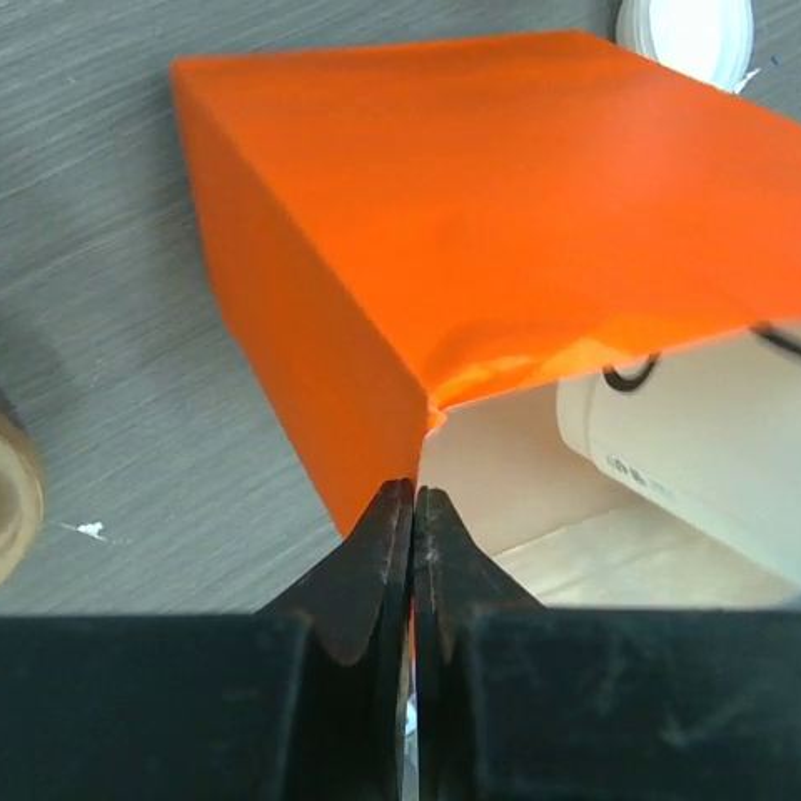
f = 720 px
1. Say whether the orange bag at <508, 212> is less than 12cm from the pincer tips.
Yes.
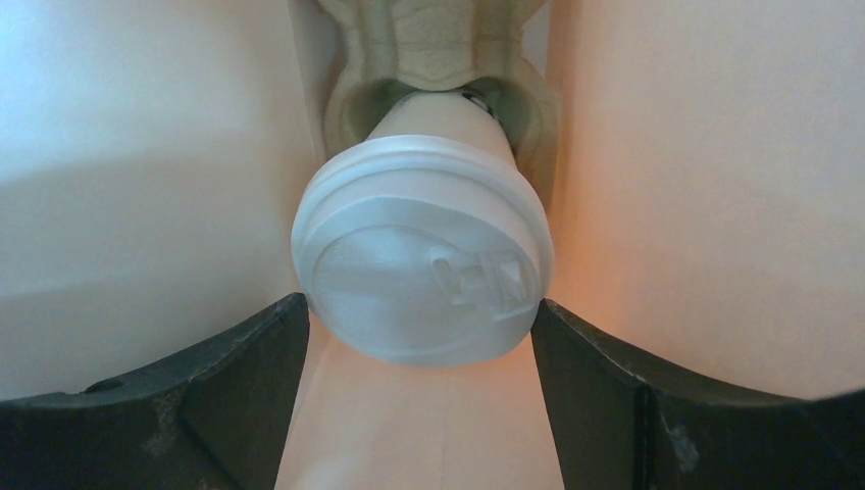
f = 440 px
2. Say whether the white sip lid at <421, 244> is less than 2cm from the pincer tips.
No.
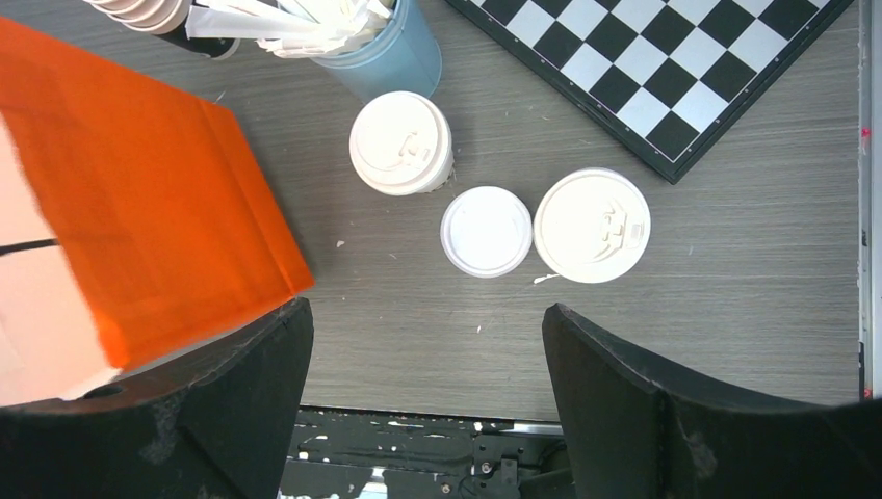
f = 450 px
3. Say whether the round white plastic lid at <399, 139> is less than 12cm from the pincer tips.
No.
